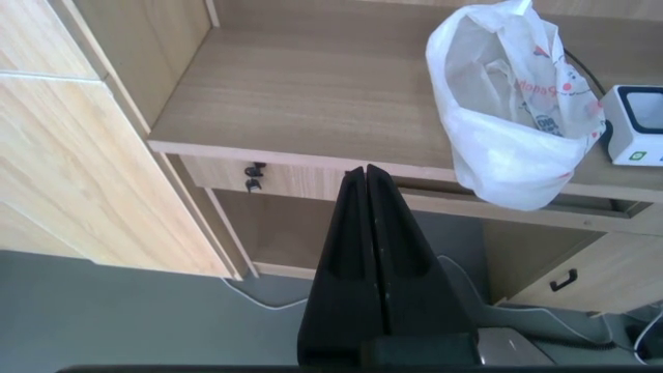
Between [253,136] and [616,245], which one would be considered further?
[616,245]

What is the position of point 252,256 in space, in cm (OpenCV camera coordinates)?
(-23.9, 20.3, 106.3)

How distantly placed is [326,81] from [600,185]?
47.4cm

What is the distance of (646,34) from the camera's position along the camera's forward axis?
73.5 cm

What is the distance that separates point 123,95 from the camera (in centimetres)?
50.9

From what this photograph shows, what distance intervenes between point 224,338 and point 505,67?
1.04m

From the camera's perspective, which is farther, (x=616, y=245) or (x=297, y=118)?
(x=616, y=245)

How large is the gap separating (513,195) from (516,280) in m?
0.62

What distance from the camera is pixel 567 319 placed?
3.585ft

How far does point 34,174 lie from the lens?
68.2cm

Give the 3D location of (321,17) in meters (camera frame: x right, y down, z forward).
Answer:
(-0.017, -0.390, 0.764)

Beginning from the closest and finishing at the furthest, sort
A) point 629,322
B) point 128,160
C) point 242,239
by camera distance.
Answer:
point 128,160 < point 242,239 < point 629,322

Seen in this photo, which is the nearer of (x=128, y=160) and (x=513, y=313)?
(x=128, y=160)

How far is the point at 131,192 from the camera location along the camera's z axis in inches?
27.65

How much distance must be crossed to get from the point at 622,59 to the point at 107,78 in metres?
0.93

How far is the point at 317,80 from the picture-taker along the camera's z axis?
63.5 cm

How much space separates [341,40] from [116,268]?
1.08 metres

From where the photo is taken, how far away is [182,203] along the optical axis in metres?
0.73

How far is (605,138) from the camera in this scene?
539 mm

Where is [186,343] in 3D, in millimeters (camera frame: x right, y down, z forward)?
(-437, 469, 1047)

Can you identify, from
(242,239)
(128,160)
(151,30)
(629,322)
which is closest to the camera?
(151,30)

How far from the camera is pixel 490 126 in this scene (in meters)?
0.45

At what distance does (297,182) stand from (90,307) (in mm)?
951
